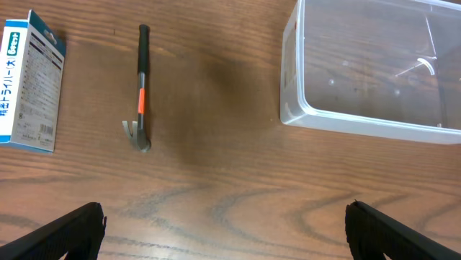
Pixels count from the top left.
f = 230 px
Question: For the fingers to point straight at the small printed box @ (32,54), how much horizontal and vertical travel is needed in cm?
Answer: 21.9 centimeters to the left; 3.5 centimeters up

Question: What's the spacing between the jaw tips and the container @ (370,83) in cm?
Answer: roughly 38.9 centimeters

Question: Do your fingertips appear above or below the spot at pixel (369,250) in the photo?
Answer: above

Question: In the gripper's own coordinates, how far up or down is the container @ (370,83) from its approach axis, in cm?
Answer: 2.8 centimeters down

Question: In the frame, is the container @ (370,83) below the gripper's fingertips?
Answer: no

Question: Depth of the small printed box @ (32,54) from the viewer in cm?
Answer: roughly 25.4 centimeters

